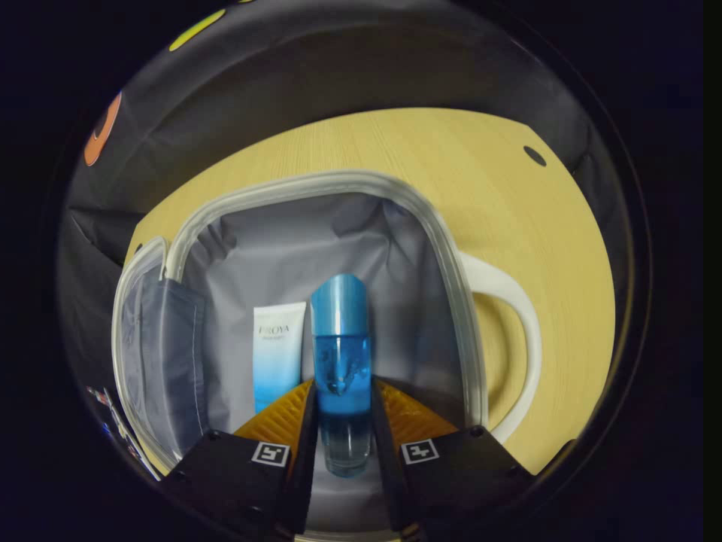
The offset in depth of the spot at pixel (x=266, y=360) relative to the spot at pixel (x=301, y=455) is 10.3 centimetres.
The distance of the spot at pixel (x=266, y=360) from the spot at pixel (x=211, y=357) is about 5.9 centimetres.
The spot at pixel (x=207, y=337) has a depth from the camera of 17.4 centimetres.
The 3D distance between the spot at pixel (x=207, y=337) and the spot at pixel (x=232, y=411) comes to 7.9 centimetres.
Judging by eye, the spot at pixel (x=225, y=263) is 20.9 centimetres from the camera.
